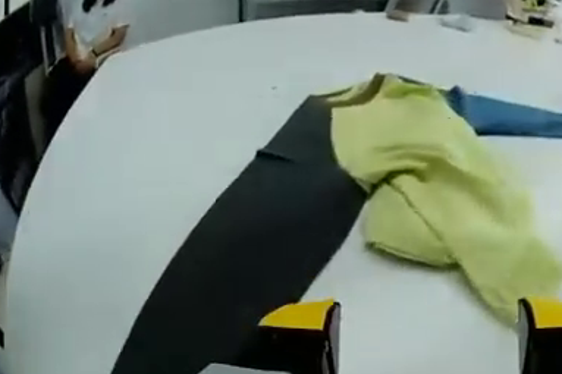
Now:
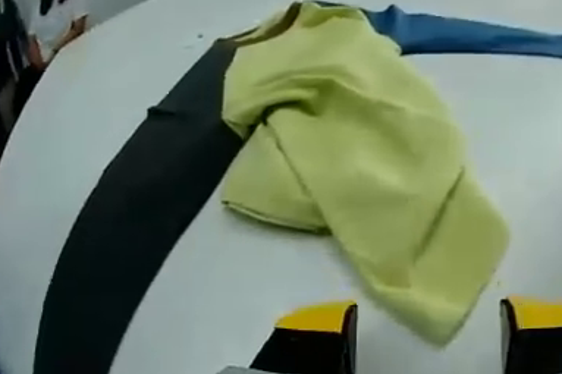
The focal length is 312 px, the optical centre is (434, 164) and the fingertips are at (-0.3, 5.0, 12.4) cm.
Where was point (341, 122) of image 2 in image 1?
[445, 187]
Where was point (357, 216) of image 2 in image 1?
[476, 257]
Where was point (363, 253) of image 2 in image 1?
[481, 281]
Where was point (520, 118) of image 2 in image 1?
out of view
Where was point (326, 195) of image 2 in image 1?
[456, 243]
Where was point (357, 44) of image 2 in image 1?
[443, 124]
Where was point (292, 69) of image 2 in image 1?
[402, 142]
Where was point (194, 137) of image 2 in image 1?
[316, 182]
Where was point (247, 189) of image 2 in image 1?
[392, 234]
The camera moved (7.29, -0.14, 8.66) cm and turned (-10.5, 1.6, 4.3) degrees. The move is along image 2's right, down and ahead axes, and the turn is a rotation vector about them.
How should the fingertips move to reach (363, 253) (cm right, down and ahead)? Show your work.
Match in image 1: (481, 281)
Lens distortion: too large to triangulate
Estimated depth ≈ 15.4 cm
Right of the camera ≈ -3.7 cm
Down from the camera ≈ 4.6 cm
Offset = (right, down, depth) − fingertips = (-3.7, 4.6, 15.4) − (-0.3, 5.0, 12.4) = (-3.4, -0.4, 3.0) cm
Between the fingers? no
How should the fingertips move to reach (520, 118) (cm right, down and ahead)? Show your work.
Match in image 1: out of view, so can't triangulate
Estimated depth ≈ 27.4 cm
Right of the camera ≈ 7.8 cm
Down from the camera ≈ -4.2 cm
Offset = (right, down, depth) − fingertips = (7.8, -4.2, 27.4) − (-0.3, 5.0, 12.4) = (8.1, -9.2, 15.0) cm
Between the fingers? no
